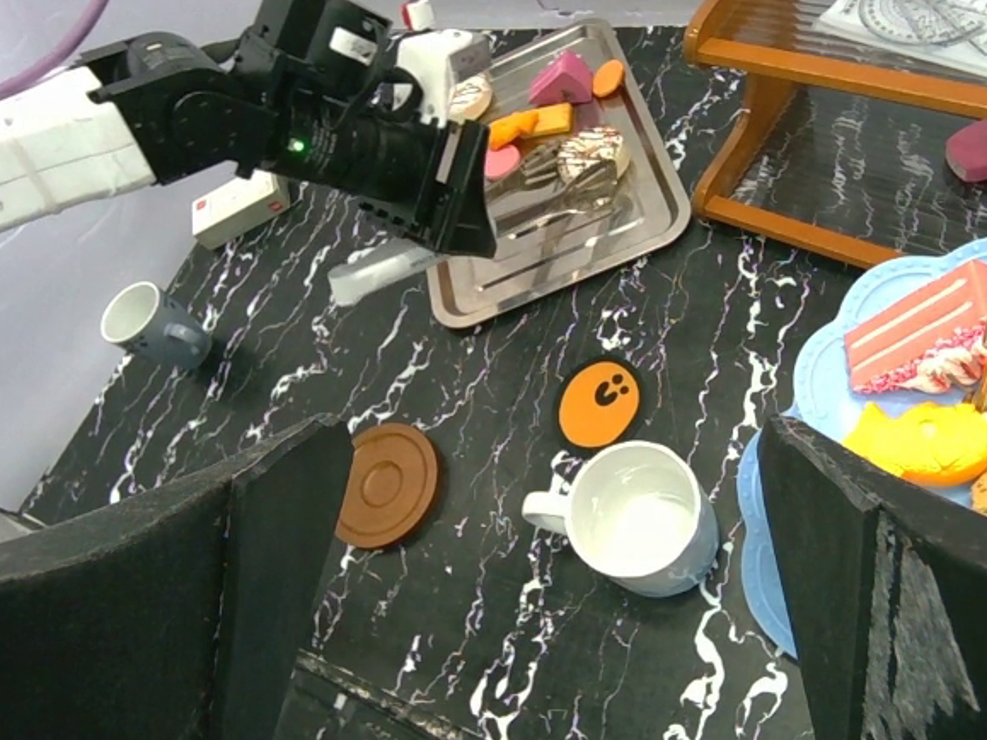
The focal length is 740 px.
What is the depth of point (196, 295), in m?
0.845
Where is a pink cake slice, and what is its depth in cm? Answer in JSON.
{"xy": [563, 80], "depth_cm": 77.1}
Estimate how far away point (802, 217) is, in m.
0.630
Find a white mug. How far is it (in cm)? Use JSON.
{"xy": [633, 515], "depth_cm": 50.6}
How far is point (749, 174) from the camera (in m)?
0.670
